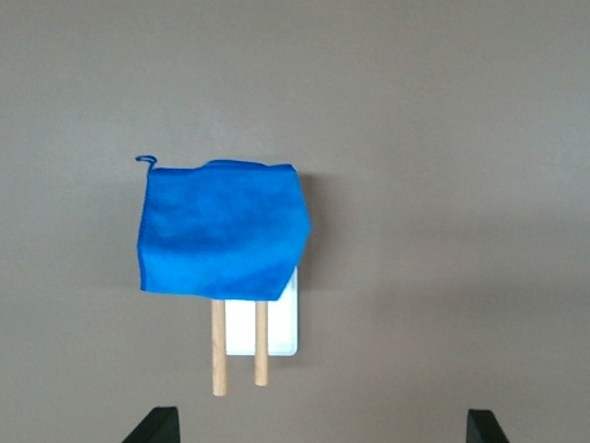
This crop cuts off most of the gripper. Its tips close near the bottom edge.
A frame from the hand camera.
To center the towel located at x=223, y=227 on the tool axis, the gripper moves 118 mm to the left and 61 mm up.
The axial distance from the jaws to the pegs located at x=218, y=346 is 350 mm.
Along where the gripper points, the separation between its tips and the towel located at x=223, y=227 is 319 mm.
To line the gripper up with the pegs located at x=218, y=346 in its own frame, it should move 135 mm to the left and 67 mm down.
